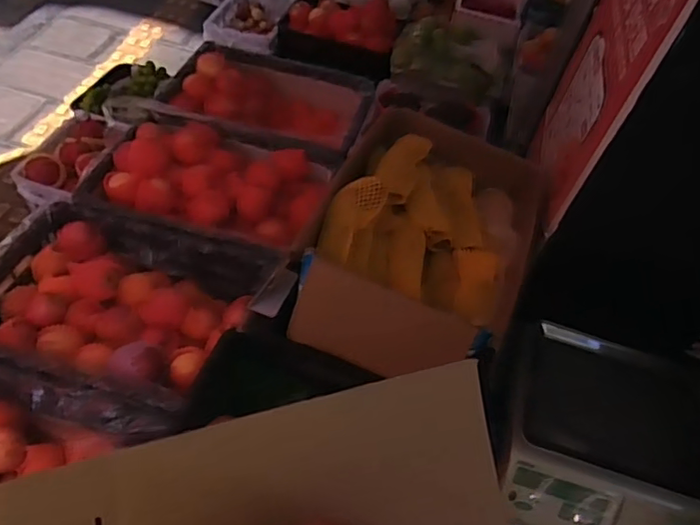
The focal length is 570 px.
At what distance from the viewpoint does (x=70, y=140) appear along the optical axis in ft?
5.702

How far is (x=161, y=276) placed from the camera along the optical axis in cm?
119.5

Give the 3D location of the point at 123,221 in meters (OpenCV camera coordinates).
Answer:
(-0.443, -0.080, 1.156)

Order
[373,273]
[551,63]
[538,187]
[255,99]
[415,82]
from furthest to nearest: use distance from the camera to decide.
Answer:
[415,82] > [255,99] > [551,63] > [538,187] > [373,273]

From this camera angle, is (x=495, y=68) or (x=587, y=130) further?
(x=495, y=68)

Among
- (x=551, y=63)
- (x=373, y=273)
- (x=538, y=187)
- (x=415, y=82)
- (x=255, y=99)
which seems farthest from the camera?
(x=415, y=82)

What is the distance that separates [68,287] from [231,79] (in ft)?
2.381

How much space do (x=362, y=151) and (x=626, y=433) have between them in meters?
0.719

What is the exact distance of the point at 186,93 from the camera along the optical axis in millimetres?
1462

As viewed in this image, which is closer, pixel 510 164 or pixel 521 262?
pixel 521 262

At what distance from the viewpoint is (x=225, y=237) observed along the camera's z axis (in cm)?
113.1

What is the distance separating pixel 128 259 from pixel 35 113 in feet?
4.604

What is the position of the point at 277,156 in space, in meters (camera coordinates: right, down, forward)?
(-0.166, -0.246, 1.356)

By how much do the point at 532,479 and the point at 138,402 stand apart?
63.1cm

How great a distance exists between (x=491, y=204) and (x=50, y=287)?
2.733ft

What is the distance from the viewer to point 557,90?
1235 mm

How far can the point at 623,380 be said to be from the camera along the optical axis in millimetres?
1053

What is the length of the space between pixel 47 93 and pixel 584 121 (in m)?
2.163

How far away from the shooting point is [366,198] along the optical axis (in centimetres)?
90.9

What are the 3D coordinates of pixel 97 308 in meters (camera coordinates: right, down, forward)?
(-0.464, 0.086, 1.079)

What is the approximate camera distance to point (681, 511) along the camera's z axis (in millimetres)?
844

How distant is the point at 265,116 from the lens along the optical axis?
157.8 cm

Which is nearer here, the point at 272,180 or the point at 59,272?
the point at 59,272
